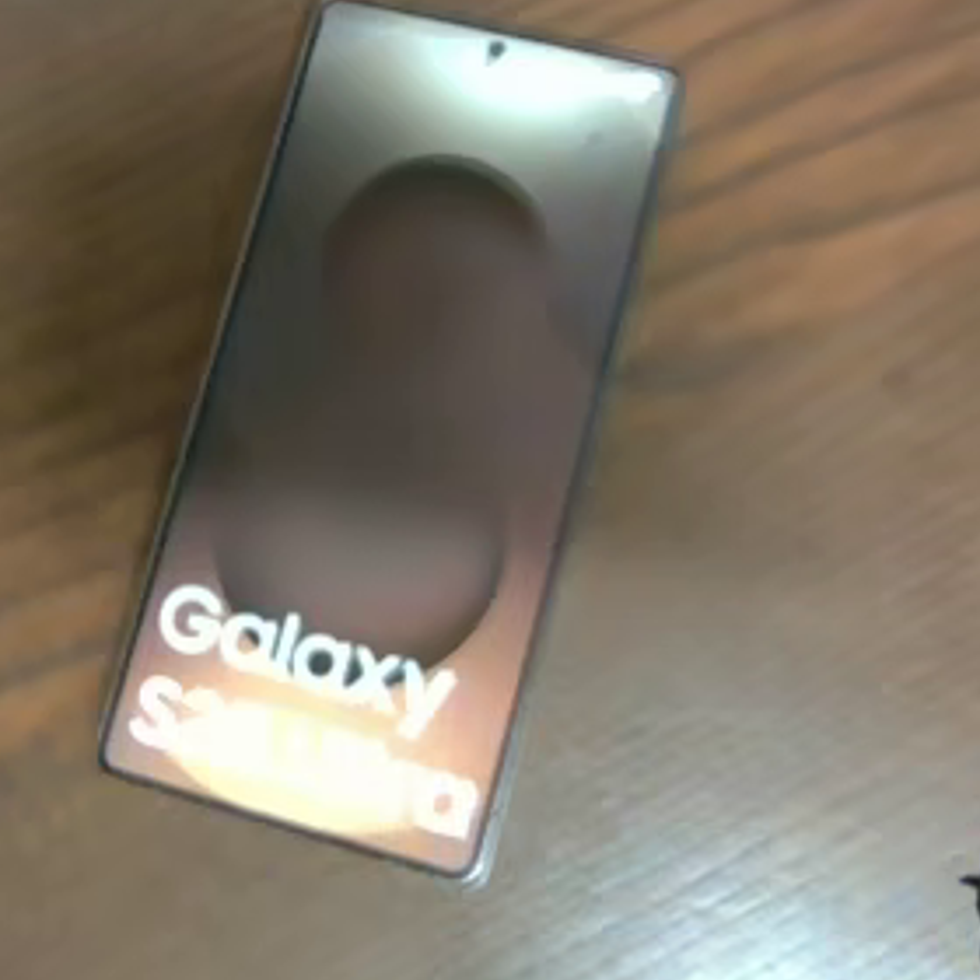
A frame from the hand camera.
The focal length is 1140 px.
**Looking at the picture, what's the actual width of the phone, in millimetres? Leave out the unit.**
76

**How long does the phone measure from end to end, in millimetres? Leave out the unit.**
160

